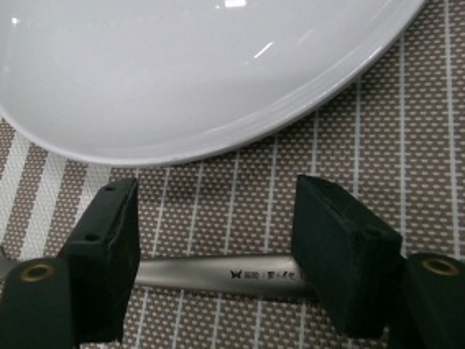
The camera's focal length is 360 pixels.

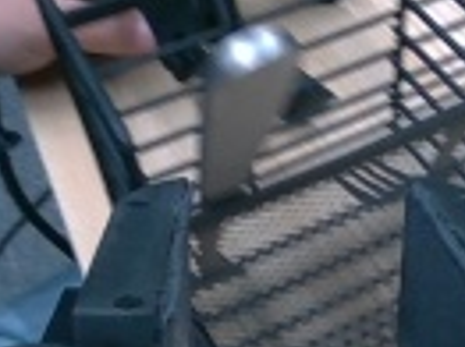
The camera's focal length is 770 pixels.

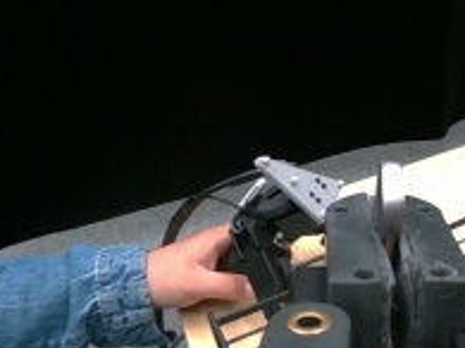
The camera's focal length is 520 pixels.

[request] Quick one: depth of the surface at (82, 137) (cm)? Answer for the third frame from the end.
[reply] about 12.7 centimeters
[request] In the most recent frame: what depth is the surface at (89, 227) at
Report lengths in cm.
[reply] about 165.9 centimeters
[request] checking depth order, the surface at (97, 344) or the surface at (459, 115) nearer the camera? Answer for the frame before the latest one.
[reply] the surface at (97, 344)
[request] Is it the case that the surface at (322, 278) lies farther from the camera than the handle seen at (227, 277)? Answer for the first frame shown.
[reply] no
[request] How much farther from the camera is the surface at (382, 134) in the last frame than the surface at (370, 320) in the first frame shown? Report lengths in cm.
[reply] 152.1 centimeters
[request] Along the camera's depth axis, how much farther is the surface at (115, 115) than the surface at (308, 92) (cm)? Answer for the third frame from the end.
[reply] about 3.0 centimeters
